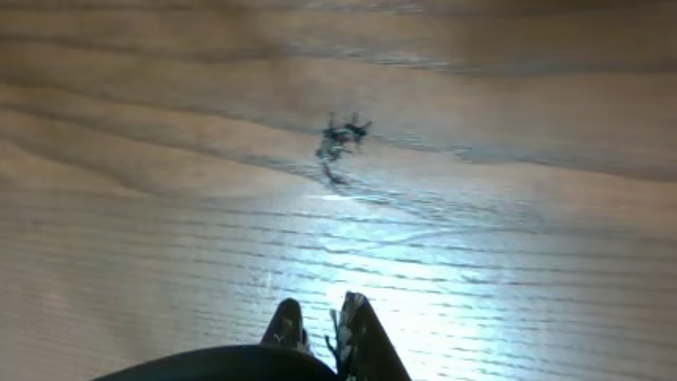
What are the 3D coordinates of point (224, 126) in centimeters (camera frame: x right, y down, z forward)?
(-4.0, -2.2, 17.6)

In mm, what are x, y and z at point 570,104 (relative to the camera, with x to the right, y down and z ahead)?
(65, -24, 144)

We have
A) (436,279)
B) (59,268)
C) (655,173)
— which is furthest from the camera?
(59,268)

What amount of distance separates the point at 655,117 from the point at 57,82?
201 millimetres

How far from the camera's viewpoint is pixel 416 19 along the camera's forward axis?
0.15 meters

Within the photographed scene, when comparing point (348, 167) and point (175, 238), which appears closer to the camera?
point (348, 167)

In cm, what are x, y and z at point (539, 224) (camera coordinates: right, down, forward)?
(6.0, 1.0, 15.7)

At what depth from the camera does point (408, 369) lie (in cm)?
18.6

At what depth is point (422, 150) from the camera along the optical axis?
6.27 inches

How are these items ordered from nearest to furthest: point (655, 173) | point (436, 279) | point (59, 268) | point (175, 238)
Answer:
point (655, 173)
point (436, 279)
point (175, 238)
point (59, 268)

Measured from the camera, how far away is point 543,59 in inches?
5.58

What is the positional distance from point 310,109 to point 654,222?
10.6cm

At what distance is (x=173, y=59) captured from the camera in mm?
173

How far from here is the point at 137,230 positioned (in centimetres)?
20.1

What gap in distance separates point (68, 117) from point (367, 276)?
13.0 cm

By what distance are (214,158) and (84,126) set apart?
5.7 centimetres

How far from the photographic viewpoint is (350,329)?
82 mm

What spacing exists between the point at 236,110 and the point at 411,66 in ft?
0.20

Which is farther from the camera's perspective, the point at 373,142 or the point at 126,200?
the point at 126,200

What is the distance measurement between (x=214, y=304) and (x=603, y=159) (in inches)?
5.71

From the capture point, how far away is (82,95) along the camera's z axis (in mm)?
188

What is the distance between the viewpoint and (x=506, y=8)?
0.14m
